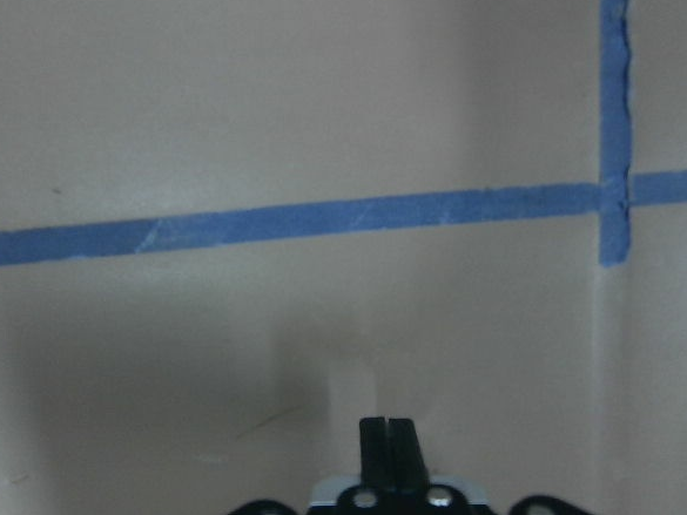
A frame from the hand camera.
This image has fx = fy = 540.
Could you check if point column 285, row 339 is closer to the camera than 350 mm? Return a boolean.

true

Could you check if point column 41, row 211 is closer to the camera than 70 mm? Return a boolean.

false

Could you check if point column 446, row 305 is closer to the camera than 82 mm? Return a boolean.

false

Could you check if point column 295, row 412 is closer to the camera than 200 mm? Return a boolean.

true

